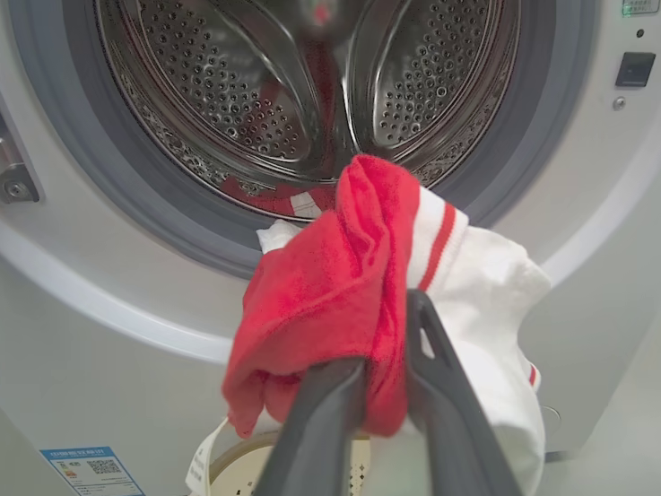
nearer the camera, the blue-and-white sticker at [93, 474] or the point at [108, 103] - The point at [108, 103]
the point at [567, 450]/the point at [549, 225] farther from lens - The point at [567, 450]
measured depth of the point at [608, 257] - 0.293 meters
